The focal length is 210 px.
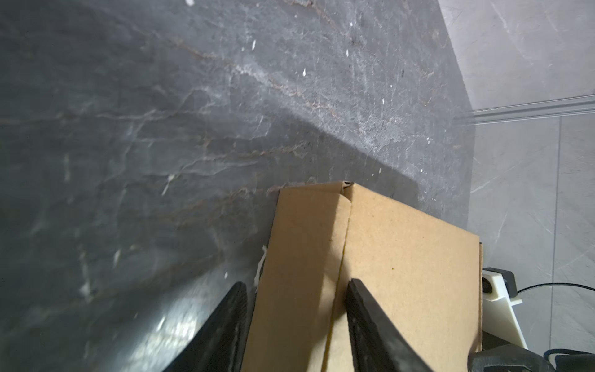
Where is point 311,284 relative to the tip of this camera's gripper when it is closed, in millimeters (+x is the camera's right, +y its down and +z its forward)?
(7, -5, 1)

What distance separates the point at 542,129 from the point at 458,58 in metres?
0.374

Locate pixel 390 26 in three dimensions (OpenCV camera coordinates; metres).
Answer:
(0.102, -0.152, 0.226)

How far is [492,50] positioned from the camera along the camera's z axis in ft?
1.492

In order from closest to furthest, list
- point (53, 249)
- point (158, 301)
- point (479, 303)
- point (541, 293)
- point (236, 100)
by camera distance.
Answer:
point (53, 249), point (158, 301), point (236, 100), point (479, 303), point (541, 293)

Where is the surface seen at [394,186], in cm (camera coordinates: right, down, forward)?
(11.8, 1.1, 25.2)

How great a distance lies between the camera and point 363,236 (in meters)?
0.108

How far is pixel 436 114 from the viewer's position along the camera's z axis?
1.180 feet

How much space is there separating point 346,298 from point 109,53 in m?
0.130

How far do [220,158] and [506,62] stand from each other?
686 mm

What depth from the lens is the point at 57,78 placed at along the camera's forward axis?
6.8cm

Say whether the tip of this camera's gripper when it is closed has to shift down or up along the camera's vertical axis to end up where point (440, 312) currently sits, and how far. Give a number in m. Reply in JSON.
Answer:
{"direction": "down", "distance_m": 0.048}

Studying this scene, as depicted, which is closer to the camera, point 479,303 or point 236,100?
point 236,100

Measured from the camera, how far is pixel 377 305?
2.95 inches

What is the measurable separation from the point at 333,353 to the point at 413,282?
0.254 ft

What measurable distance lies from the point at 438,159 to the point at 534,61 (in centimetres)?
35.7

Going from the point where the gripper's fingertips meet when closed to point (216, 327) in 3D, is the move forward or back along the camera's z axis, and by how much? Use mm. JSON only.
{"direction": "back", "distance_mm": 23}

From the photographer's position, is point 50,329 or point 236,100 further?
point 236,100

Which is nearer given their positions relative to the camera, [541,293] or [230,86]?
[230,86]

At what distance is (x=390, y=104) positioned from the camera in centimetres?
23.5

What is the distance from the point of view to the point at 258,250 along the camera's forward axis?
0.406 feet

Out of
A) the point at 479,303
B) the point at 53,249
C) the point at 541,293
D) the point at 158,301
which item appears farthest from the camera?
the point at 541,293

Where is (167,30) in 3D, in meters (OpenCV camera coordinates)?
(-0.055, -0.058, 0.088)

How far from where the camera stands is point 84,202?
7.4 cm

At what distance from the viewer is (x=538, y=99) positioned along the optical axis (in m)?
0.583

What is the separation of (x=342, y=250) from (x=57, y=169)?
0.110 meters

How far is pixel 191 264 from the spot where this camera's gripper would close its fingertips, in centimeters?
5.1
